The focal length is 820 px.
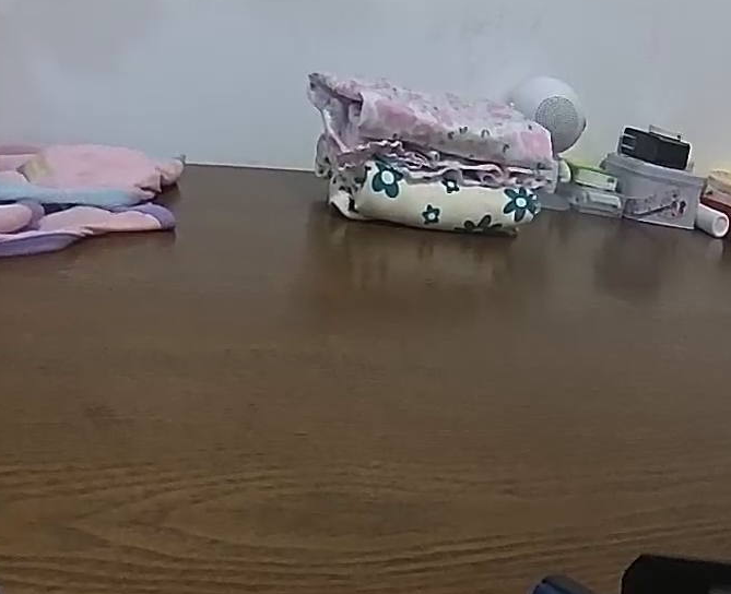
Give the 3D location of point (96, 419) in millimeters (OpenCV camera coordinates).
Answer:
(-91, 41, 265)

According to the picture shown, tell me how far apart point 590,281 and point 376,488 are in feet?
1.136

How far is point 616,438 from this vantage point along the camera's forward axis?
0.317 m

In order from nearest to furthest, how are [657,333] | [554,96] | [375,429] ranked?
[375,429] < [657,333] < [554,96]

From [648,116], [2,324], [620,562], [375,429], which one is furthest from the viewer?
[648,116]

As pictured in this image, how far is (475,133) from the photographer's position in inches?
23.53

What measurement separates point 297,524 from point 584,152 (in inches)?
29.55

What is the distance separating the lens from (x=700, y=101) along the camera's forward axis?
3.001 feet

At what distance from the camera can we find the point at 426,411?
31.3 cm

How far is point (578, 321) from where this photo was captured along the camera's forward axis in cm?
45.9

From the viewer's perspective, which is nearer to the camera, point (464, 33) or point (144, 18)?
point (144, 18)

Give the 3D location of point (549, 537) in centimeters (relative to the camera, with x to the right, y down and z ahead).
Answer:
(5.8, 7.3, 24.1)

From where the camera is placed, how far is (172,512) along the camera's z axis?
222mm

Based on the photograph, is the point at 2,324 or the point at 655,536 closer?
the point at 655,536

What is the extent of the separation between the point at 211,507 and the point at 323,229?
0.351 m

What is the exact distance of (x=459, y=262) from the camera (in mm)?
536

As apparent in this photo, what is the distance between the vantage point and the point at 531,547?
235 millimetres

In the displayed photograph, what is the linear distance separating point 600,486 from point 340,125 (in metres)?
0.397

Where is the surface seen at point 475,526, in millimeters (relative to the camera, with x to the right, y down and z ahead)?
(35, 70, 242)

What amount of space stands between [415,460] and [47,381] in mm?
138

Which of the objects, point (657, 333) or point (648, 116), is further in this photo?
point (648, 116)

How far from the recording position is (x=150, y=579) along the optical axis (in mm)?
191

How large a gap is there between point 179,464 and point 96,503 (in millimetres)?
35
